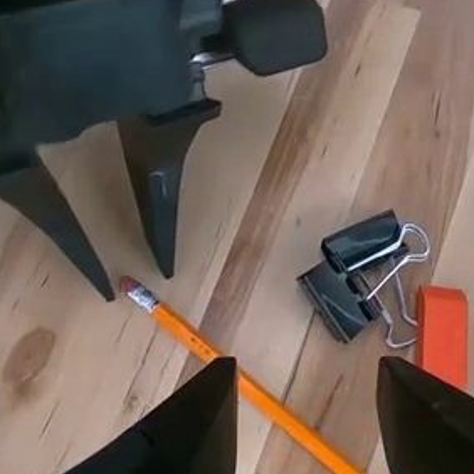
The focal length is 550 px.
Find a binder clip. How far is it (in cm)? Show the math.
Location: (363, 249)
Edge pixels: (350, 340), (373, 217)
Size in pixels = √((373 - 350)² + (340 - 217)²) = 125 px
Real size ≈ 5.2 cm
Depth = focal length × real size / size in pixels = 550 × 5.2 / 125 = 22.9 cm
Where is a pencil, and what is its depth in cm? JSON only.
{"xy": [170, 321], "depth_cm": 24.0}
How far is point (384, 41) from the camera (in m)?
0.269
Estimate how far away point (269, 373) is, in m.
0.236
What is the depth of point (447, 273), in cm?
24.3
